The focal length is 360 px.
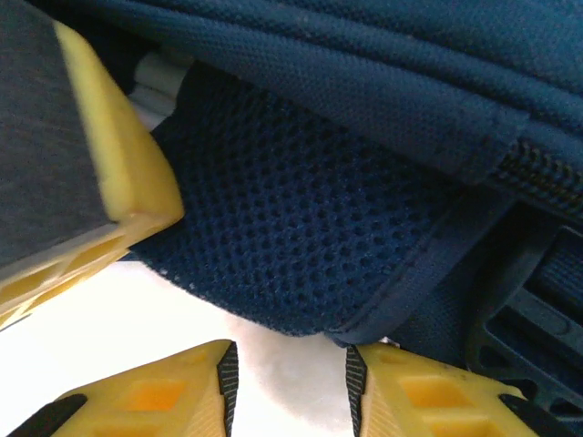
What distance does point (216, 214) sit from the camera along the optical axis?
8.2 cm

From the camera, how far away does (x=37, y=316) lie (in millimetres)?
146

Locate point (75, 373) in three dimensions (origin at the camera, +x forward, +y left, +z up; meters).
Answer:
(0.142, 0.086, -0.060)

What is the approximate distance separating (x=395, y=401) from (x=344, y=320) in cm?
1.8

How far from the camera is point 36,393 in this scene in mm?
141

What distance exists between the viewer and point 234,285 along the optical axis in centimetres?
8.1

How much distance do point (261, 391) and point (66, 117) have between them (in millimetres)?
120

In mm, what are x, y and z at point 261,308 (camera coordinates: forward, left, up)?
(79, 7, -19)

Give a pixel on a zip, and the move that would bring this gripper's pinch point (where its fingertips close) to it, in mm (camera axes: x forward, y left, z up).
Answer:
[547,177], offset (-41, -37, 42)

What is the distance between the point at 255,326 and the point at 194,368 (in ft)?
0.224

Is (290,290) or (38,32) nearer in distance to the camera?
(38,32)

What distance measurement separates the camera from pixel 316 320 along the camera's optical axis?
7.5 cm

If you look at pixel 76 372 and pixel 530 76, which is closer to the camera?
pixel 530 76

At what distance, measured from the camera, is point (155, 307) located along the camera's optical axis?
144 millimetres

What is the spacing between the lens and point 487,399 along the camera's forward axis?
0.062 metres

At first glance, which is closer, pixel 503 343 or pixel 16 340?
pixel 503 343

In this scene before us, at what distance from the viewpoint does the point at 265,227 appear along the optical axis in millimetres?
78

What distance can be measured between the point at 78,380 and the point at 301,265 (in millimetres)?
121
